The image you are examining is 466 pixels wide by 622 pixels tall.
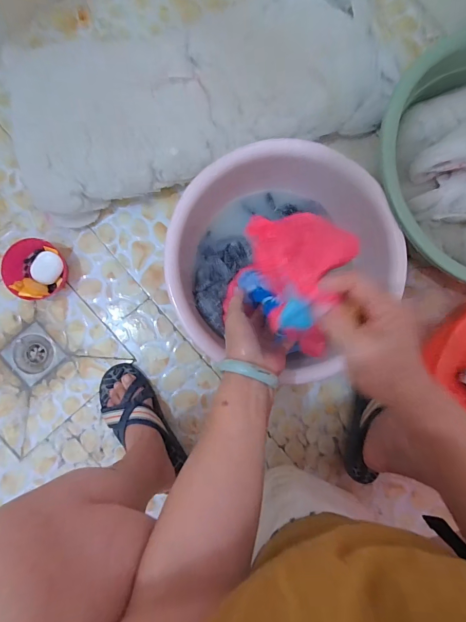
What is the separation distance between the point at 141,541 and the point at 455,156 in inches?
27.10

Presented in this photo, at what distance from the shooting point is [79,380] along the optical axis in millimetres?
672

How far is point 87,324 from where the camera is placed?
669 millimetres

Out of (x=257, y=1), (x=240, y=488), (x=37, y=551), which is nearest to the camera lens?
(x=37, y=551)

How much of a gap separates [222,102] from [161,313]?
415mm

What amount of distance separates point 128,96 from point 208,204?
242mm

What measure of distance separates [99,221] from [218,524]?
1.921 feet

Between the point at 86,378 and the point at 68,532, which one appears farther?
the point at 86,378

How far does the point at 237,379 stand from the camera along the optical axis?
365mm

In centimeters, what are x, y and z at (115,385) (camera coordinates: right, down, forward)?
(-23.4, 14.8, 65.1)

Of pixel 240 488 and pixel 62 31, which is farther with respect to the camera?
pixel 62 31

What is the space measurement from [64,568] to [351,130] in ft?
2.591

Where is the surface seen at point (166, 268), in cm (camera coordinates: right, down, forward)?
(-10.8, -6.9, 53.5)

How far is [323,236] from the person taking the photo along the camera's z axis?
35.2 cm

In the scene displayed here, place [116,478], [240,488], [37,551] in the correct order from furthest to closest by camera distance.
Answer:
[116,478], [240,488], [37,551]

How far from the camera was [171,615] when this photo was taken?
215 mm

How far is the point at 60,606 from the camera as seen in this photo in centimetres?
20.1

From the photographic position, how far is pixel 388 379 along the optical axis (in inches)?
10.49

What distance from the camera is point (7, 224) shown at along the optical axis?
25.41 inches

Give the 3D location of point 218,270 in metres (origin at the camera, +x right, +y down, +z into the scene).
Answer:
(-0.028, -0.074, 0.613)

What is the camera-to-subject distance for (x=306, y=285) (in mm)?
277

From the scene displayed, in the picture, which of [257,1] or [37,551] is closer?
[37,551]

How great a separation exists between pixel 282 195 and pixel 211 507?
544 mm
